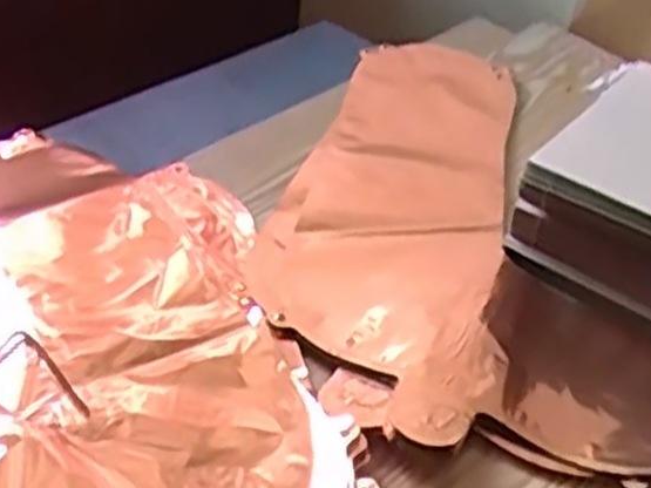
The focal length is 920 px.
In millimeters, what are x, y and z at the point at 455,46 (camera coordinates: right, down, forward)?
(118, -179, 837)

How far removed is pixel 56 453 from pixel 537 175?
317 mm

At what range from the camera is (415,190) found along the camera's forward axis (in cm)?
64.7

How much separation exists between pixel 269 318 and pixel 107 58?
73.6 cm

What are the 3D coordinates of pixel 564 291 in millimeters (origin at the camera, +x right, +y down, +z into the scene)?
(151, 30, 582)

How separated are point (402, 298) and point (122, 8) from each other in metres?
0.734

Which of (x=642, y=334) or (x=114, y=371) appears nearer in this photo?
(x=114, y=371)

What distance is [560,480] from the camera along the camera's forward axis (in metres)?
0.462

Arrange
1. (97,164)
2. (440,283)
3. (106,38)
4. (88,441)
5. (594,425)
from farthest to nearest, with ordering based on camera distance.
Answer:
(106,38), (97,164), (440,283), (594,425), (88,441)

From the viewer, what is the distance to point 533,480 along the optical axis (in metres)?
0.461

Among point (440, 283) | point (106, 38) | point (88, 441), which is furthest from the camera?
point (106, 38)

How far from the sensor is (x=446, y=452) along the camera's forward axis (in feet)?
1.497

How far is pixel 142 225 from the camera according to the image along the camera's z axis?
0.585m

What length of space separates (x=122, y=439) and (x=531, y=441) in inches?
8.09

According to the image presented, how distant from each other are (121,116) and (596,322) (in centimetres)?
39.2

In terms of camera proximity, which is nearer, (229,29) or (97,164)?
(97,164)

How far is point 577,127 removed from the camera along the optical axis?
23.12 inches

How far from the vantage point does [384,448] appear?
17.88 inches

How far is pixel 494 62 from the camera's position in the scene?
81.9 centimetres

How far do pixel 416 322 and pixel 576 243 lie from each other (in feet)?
0.395

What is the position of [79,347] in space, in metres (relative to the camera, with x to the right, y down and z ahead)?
(-0.132, 0.056, 0.492)

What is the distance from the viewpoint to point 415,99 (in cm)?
75.2

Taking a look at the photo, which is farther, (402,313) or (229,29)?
(229,29)
